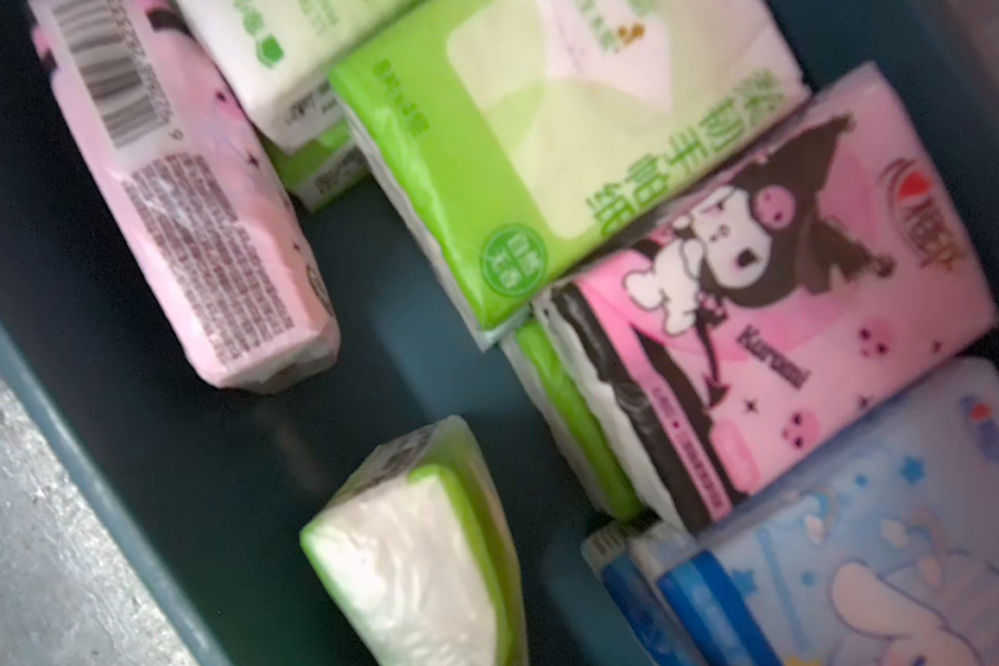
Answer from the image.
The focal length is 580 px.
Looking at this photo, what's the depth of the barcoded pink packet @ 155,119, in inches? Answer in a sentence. Relative to the camera, the barcoded pink packet @ 155,119 sits at a depth of 4.1 inches.
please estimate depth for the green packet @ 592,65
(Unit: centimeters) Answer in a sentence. In camera coordinates, the green packet @ 592,65 has a depth of 10.3 centimeters.
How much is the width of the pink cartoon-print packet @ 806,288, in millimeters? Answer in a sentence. The real-world width of the pink cartoon-print packet @ 806,288 is close to 50 millimeters.
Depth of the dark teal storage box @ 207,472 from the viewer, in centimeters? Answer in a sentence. Looking through the camera, the dark teal storage box @ 207,472 is about 12.3 centimeters away.
